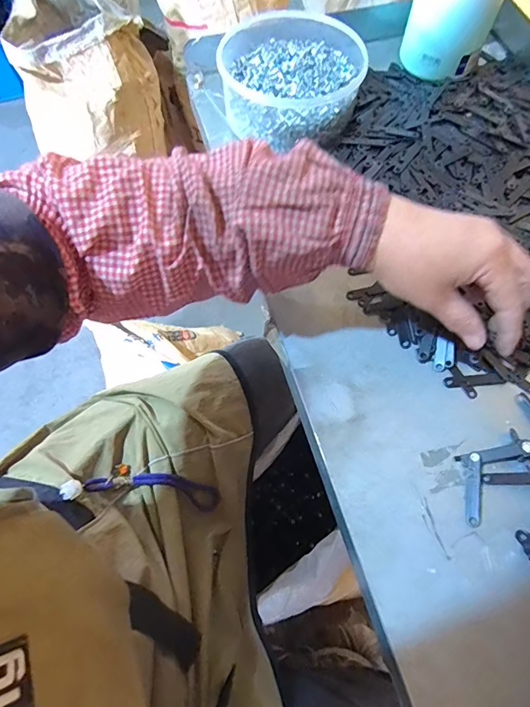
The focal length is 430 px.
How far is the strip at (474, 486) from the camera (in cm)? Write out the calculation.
Endpoints: (473, 452), (473, 528)
True span: about 5.5 cm
Span in pixels = 528 - 452 = 76 px
Distance = focal length * true span / span in pixels = 430 * 5.5 / 76 = 31.1 cm
